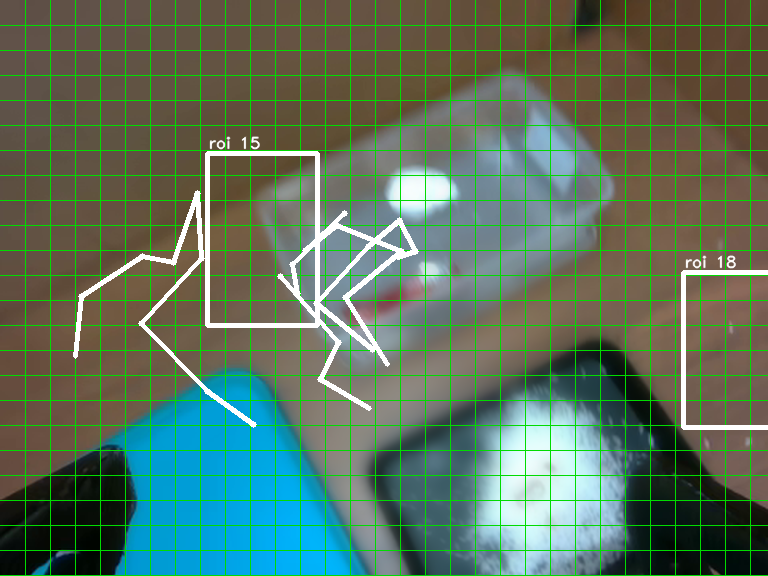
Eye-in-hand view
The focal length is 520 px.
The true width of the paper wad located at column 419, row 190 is 7.1 centimeters.
